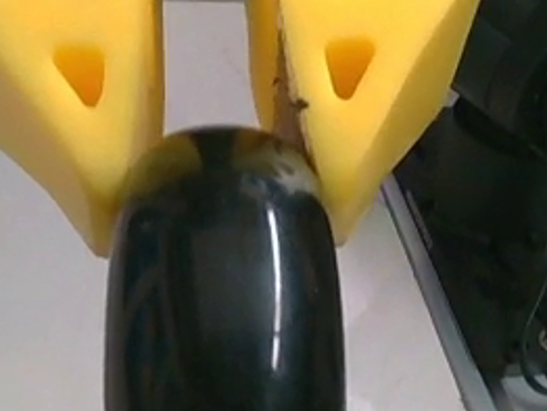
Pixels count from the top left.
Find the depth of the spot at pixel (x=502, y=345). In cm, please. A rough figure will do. 37
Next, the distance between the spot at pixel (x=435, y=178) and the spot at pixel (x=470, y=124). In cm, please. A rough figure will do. 4
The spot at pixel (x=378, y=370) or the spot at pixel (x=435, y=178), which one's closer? spot at pixel (x=378, y=370)
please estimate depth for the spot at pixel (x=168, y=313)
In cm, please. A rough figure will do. 7
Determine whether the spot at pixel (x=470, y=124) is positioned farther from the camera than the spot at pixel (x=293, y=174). Yes
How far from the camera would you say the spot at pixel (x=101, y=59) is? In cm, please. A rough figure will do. 8
